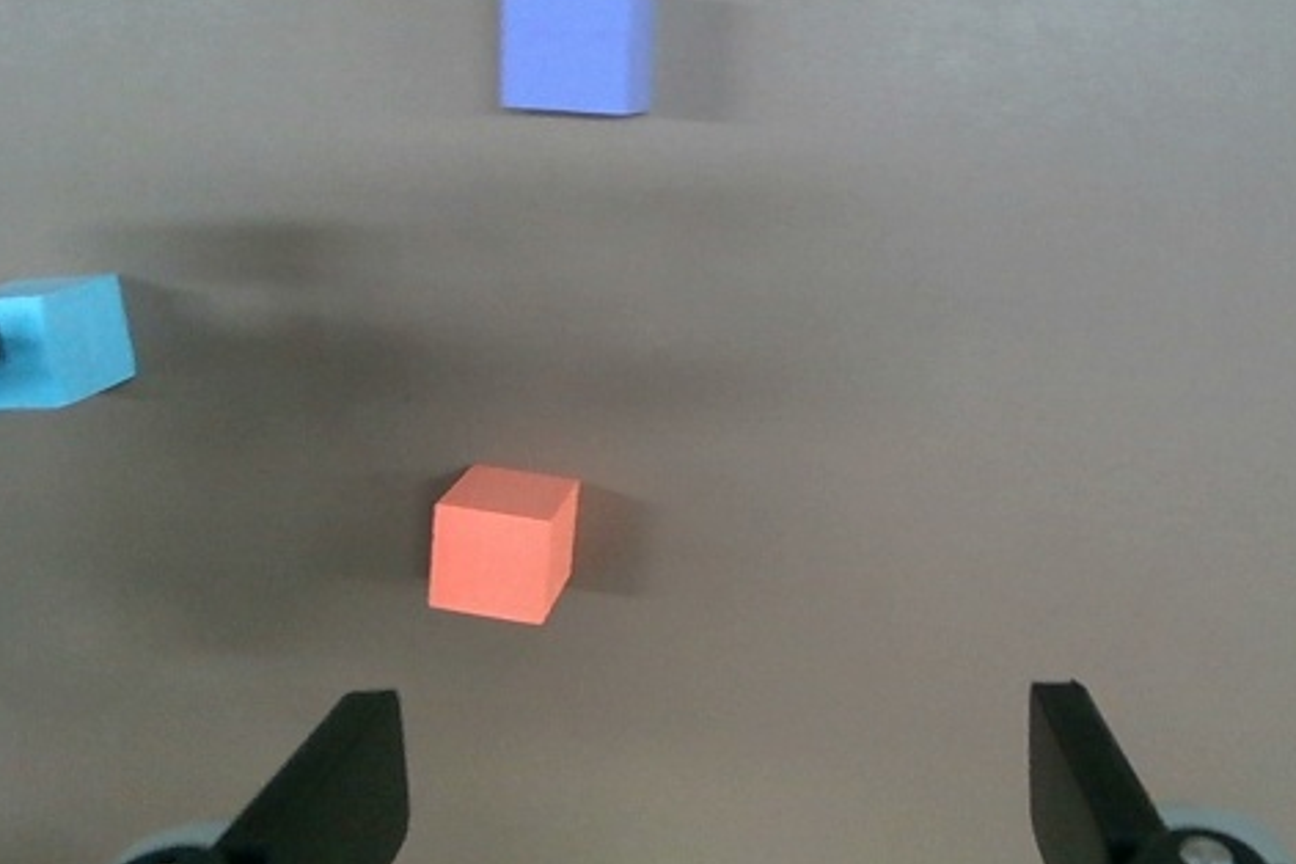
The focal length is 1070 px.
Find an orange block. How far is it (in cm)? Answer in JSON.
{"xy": [502, 521], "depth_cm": 55.4}
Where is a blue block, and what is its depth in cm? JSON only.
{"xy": [576, 37], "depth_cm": 49.0}
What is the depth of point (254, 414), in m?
0.615
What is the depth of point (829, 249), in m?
0.569
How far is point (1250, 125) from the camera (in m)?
0.538
